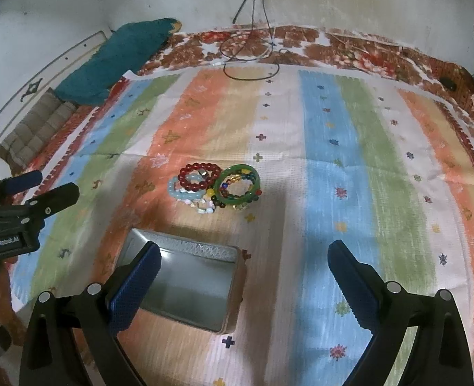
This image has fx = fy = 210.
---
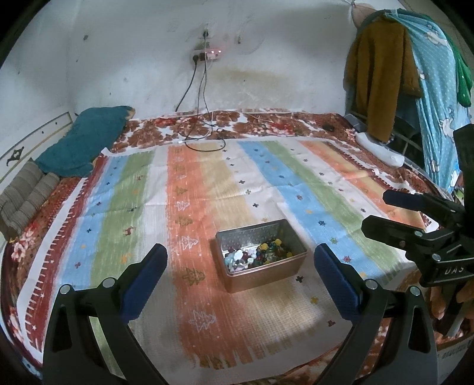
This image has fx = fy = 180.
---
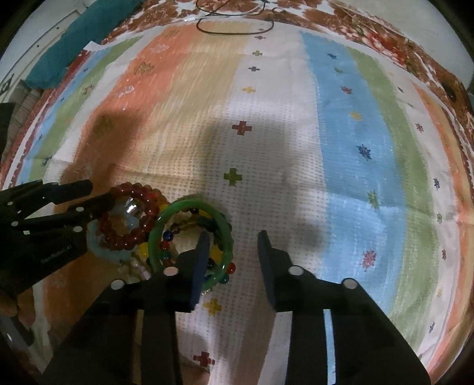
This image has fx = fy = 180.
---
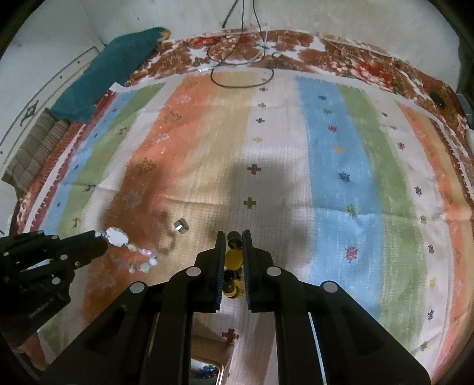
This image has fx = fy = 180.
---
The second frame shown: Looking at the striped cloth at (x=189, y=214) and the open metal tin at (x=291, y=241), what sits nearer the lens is the open metal tin.
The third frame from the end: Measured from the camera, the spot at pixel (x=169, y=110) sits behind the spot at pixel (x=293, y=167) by 32 cm.
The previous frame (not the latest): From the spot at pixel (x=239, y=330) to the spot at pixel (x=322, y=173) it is 16 cm.
